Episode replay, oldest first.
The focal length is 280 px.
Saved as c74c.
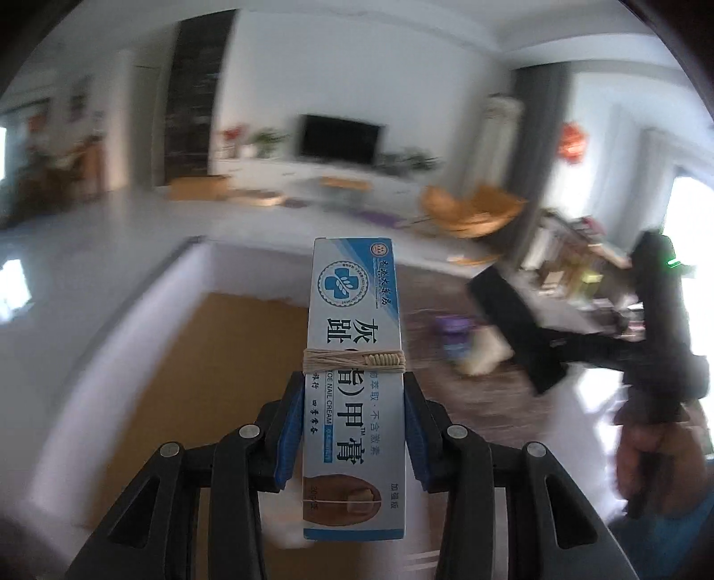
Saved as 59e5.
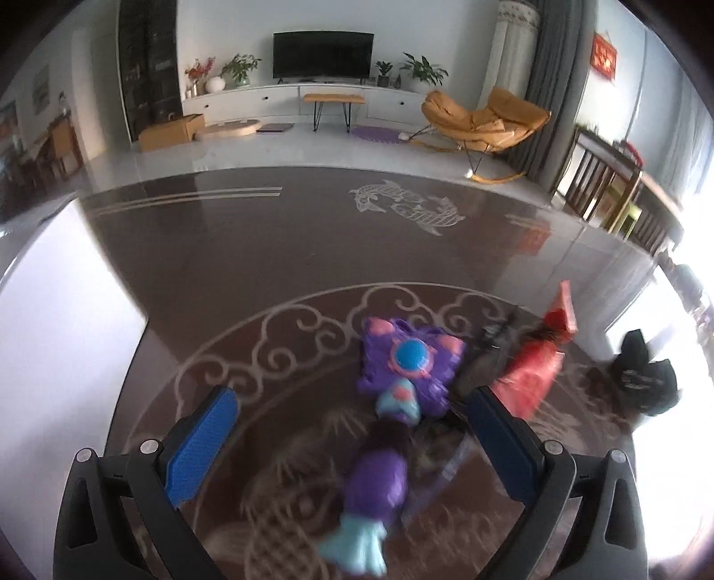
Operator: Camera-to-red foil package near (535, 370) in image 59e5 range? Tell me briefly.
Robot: 11.9 centimeters or so.
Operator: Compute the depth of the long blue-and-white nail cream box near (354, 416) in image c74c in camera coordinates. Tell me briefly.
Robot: 10.3 centimeters or so.
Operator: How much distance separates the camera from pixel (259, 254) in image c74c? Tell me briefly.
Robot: 43.0 centimeters from the camera.
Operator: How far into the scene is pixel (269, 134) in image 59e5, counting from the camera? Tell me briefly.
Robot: Looks like 181.6 centimeters.
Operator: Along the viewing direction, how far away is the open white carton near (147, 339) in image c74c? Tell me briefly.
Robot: 29.6 centimeters from the camera.
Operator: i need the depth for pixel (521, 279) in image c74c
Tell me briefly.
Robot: Roughly 218.7 centimeters from the viewpoint.
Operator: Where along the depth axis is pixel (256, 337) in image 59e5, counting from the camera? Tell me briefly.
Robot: Close to 14.9 centimeters.
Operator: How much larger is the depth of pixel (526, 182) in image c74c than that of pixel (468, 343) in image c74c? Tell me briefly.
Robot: Pixel (526, 182) in image c74c is 166.2 centimeters farther back.
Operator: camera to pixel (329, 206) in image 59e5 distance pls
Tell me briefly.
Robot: That's 23.7 centimeters.
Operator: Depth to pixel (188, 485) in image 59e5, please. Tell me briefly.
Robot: The camera is 6.1 centimeters from pixel (188, 485) in image 59e5.
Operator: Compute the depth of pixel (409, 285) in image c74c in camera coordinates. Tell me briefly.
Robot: The camera is 61.9 centimeters from pixel (409, 285) in image c74c.
